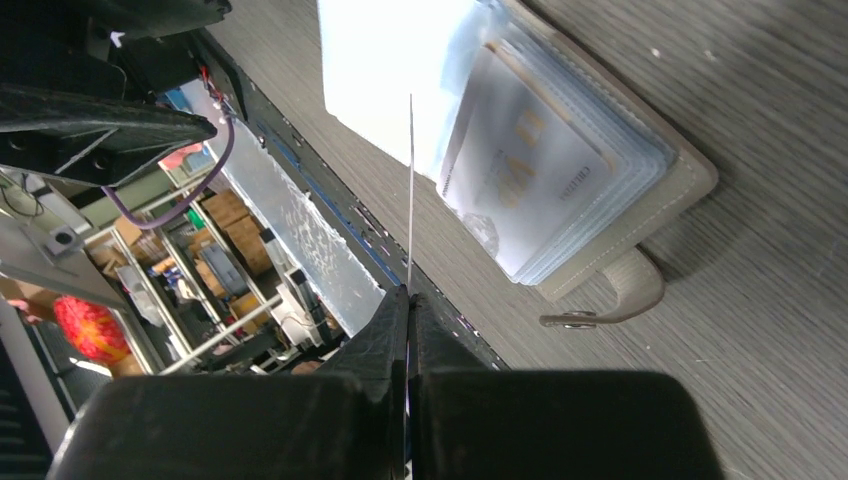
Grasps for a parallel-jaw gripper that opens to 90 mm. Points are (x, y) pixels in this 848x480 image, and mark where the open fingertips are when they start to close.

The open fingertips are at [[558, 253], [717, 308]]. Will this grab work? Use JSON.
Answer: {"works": true}

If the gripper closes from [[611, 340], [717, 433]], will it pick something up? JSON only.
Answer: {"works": false, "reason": "misses"}

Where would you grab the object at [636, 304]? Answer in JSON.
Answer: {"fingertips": [[570, 248], [678, 338]]}

